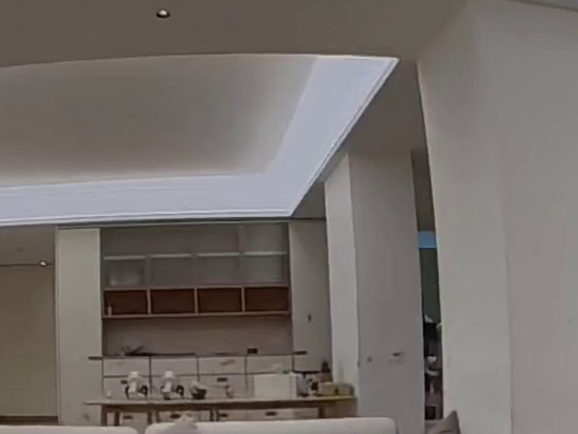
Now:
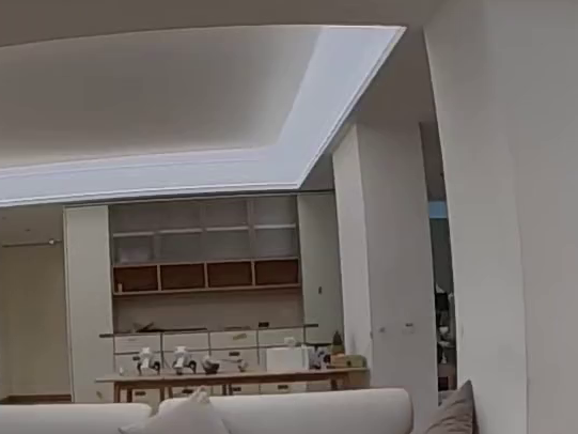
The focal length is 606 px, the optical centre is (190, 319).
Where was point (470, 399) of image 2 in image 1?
[456, 429]
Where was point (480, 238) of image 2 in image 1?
[468, 270]
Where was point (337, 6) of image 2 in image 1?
[331, 37]
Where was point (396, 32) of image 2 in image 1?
[390, 63]
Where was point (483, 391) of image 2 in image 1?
[468, 421]
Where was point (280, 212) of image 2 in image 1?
[271, 239]
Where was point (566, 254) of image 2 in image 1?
[553, 286]
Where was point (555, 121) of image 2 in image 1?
[544, 154]
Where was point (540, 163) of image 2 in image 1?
[528, 195]
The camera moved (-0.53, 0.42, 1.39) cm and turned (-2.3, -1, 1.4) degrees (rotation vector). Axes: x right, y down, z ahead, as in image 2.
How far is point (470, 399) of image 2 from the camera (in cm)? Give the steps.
In image 1: (456, 429)
Lens distortion: too large to triangulate
Depth: about 224.9 cm
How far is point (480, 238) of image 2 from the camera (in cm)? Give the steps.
In image 1: (468, 270)
Lens distortion: too large to triangulate
Depth: about 212.4 cm
